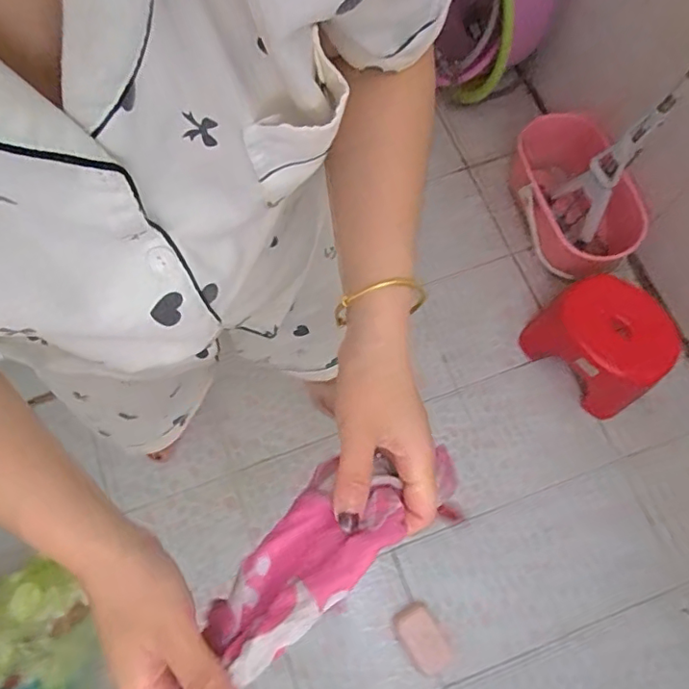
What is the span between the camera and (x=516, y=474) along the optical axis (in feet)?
4.36

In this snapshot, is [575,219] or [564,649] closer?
[564,649]

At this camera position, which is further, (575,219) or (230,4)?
(575,219)

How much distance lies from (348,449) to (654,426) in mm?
1211

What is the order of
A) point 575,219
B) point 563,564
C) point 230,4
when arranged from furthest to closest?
point 575,219 > point 563,564 > point 230,4

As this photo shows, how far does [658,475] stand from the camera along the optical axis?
49.55 inches

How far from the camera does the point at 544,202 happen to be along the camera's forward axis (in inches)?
51.03

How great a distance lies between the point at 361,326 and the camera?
343mm

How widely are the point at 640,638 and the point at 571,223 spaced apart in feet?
3.20

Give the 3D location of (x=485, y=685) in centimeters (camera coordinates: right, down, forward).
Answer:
(29.5, 71.3, 114.7)

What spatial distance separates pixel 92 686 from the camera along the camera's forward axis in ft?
3.40

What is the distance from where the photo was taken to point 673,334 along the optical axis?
3.917ft

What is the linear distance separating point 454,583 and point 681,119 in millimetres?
1103

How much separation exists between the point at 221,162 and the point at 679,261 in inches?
53.06

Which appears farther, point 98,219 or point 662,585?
point 662,585

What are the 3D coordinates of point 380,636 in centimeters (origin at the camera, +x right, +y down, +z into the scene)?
(7.8, 63.5, 119.4)

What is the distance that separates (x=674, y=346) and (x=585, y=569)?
0.53m

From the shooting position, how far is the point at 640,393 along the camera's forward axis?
119.2cm

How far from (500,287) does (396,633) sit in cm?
86.7

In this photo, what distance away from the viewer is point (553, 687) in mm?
1158

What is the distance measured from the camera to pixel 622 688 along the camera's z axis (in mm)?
1153

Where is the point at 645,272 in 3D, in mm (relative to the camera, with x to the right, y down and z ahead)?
(769, -183, 1405)

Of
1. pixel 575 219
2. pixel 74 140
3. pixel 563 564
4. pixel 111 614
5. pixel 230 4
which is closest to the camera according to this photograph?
pixel 74 140
